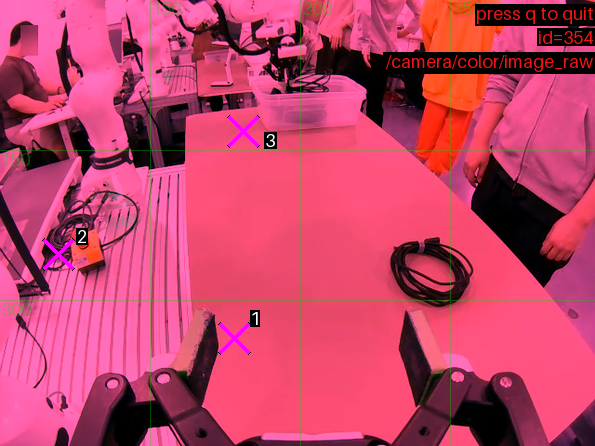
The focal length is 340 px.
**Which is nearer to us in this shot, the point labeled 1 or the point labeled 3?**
The point labeled 1.

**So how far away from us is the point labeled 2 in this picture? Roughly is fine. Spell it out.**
Twenty-nine inches.

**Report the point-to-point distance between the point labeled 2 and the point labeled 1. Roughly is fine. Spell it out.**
Twenty-five inches.

